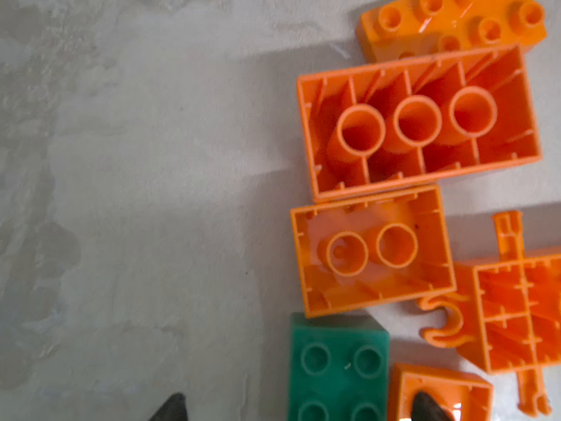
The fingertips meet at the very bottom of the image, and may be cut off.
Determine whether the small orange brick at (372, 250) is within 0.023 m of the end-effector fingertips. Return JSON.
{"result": false}
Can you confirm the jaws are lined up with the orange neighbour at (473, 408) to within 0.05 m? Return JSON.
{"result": false}
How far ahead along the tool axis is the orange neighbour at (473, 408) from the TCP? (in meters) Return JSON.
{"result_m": 0.011}
